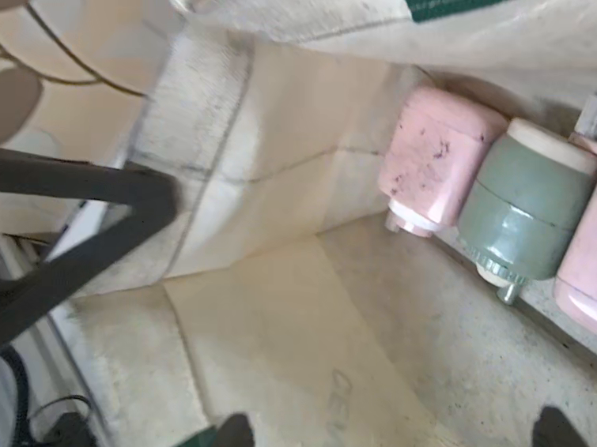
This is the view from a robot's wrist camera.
From the image, estimate how long the sage green sharpener @ <530, 196> really is. Answer in centimetres. Return JSON.
=> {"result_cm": 7.7}
What's the grasp width for the sage green sharpener @ <530, 196>, in centimetres? Return JSON.
=> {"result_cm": 5.3}
